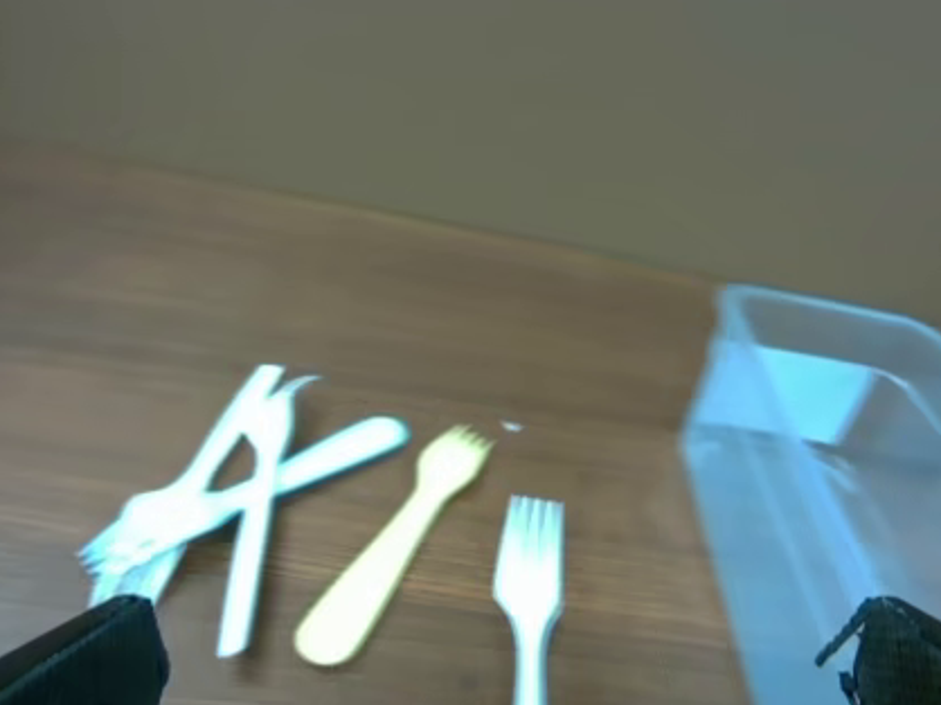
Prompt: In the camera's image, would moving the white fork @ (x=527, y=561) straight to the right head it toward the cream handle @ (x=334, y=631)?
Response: No.

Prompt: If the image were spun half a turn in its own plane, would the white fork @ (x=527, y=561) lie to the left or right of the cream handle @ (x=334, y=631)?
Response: Left.

